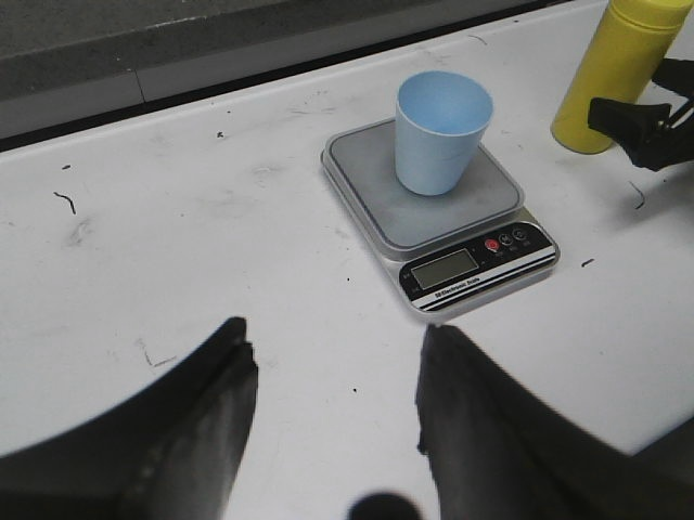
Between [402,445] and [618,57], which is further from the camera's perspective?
[618,57]

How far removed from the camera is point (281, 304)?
0.431 m

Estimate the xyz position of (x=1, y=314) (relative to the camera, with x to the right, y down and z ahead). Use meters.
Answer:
(-0.267, 0.061, 0.414)

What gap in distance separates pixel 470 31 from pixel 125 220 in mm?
480

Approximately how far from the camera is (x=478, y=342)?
1.387 feet

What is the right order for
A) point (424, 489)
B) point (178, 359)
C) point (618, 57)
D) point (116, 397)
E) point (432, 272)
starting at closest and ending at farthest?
point (424, 489)
point (116, 397)
point (178, 359)
point (432, 272)
point (618, 57)

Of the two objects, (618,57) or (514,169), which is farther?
(514,169)

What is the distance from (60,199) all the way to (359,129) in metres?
0.281

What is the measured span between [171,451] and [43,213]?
475mm

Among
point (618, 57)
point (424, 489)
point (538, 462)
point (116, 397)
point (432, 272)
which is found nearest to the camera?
point (538, 462)

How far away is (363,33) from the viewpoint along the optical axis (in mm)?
624

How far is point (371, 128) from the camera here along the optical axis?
1.669ft

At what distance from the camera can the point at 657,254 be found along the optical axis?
48.2 cm

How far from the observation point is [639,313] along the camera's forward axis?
443 millimetres

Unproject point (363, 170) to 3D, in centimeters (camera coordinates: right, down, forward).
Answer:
(1.4, -5.8, 47.5)

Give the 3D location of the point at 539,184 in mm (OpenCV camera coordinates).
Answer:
(189, -51, 528)

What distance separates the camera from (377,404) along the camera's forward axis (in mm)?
386

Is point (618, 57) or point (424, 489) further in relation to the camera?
point (618, 57)

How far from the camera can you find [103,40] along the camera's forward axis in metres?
0.478

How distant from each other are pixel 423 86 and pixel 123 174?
0.956 feet

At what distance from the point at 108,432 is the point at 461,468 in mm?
60

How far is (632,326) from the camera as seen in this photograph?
435 mm

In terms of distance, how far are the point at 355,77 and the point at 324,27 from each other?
65 mm
